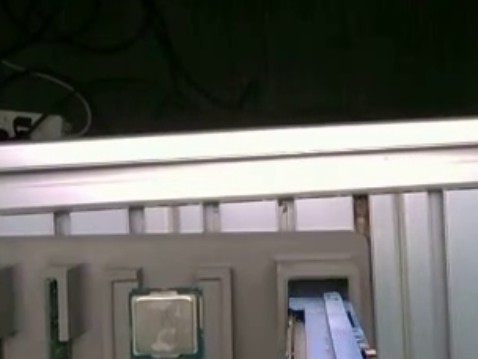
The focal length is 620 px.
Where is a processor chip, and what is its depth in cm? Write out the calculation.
Position in the image: (165, 314)
Edges: (131, 325), (198, 325)
Apparent size = 198 − 131 = 67 px
Physical size ≈ 3.4 cm
Distance = focal length × physical size / apparent size = 620 × 3.4 / 67 = 31.5 cm
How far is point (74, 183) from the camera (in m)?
0.331
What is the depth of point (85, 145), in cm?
33.0
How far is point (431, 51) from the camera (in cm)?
117.4
